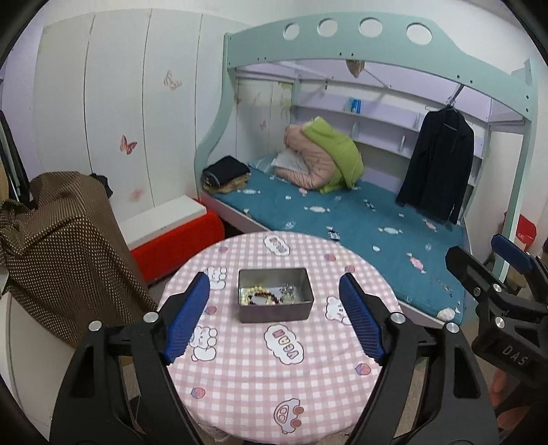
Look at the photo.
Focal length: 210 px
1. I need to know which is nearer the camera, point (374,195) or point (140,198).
point (140,198)
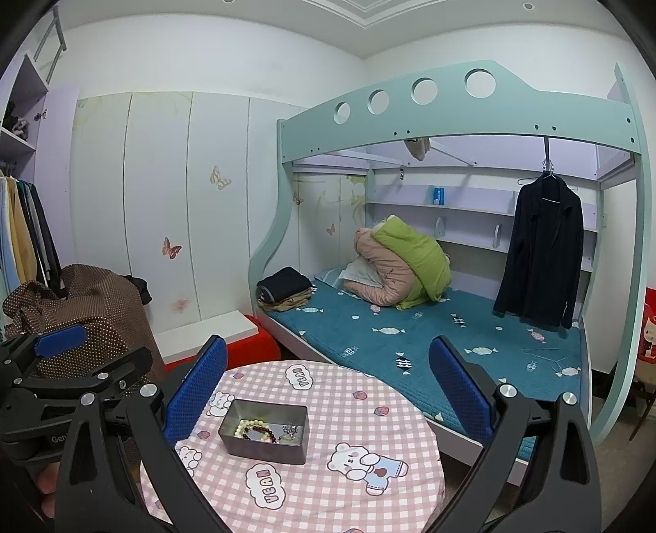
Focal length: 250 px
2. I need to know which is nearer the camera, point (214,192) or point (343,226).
point (214,192)
